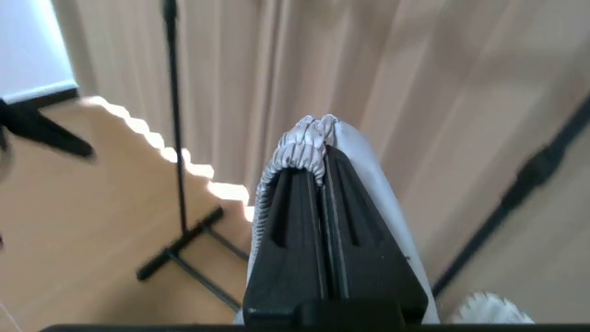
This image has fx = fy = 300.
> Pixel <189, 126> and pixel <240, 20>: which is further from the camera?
Pixel <189, 126> is further.
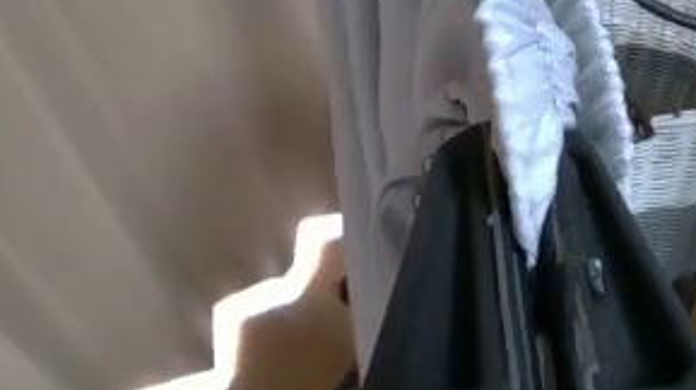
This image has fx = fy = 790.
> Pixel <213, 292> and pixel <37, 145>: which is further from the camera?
Pixel <213, 292> is further.
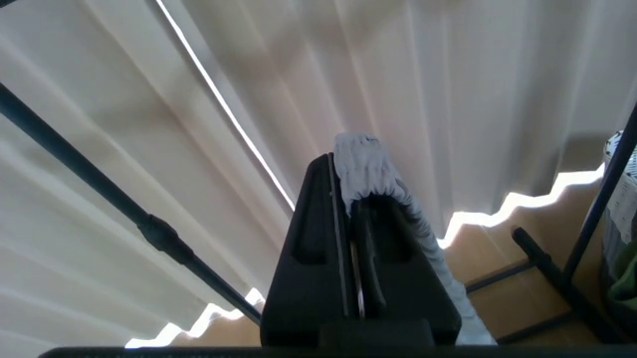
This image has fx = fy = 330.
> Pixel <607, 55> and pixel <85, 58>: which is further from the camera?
Pixel <607, 55> is further.
